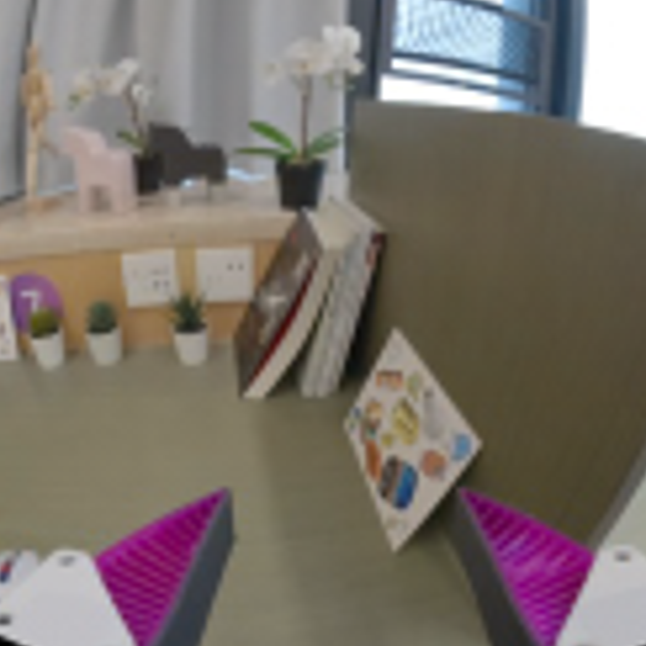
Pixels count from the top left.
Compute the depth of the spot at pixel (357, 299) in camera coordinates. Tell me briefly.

It's about 23.3 inches away.

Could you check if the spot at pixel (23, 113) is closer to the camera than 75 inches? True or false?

true

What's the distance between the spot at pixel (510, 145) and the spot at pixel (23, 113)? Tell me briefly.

About 41.1 inches apart.

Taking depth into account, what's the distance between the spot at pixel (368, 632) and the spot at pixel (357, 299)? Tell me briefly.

15.5 inches or so.

